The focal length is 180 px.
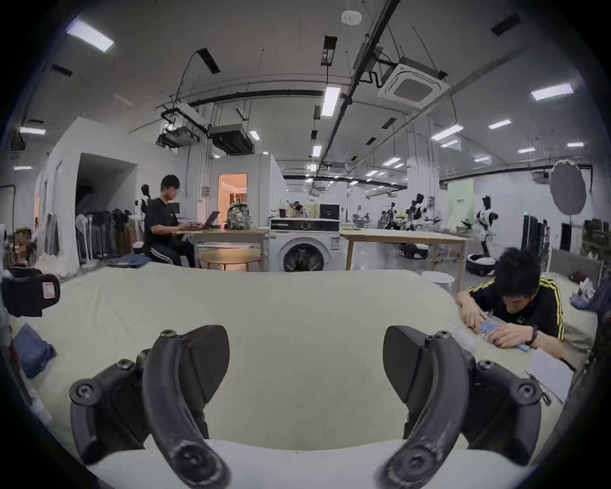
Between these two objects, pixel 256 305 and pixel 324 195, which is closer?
pixel 256 305

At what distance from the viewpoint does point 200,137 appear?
16.127ft

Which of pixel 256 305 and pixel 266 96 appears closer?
pixel 256 305

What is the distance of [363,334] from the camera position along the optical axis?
459 millimetres

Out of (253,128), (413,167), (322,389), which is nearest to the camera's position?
(322,389)

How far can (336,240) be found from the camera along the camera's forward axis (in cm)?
150.6

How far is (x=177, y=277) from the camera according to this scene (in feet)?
2.570

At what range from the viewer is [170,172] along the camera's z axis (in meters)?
4.602

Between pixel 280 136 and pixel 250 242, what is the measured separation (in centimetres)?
791.4

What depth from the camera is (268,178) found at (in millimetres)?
6158

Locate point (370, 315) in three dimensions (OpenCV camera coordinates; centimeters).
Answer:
(22.0, 24.1, 55.6)

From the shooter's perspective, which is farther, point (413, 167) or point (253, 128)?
point (253, 128)

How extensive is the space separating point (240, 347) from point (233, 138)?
19.290 feet

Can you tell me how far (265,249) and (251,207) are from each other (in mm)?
4956

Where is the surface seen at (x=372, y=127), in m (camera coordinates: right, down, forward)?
(3.120, -5.417, 6.883)

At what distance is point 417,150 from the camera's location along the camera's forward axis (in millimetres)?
5299

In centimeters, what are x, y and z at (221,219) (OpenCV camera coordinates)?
(-320.7, -97.2, 642.4)

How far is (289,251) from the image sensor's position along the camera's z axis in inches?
60.04

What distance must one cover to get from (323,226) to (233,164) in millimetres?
5990

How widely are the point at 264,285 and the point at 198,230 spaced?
1.143 m

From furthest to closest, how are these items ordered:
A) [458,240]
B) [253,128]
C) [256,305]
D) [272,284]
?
[253,128] > [458,240] > [272,284] > [256,305]

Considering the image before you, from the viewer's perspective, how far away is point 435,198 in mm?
5424

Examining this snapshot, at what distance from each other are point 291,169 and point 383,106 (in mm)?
5041
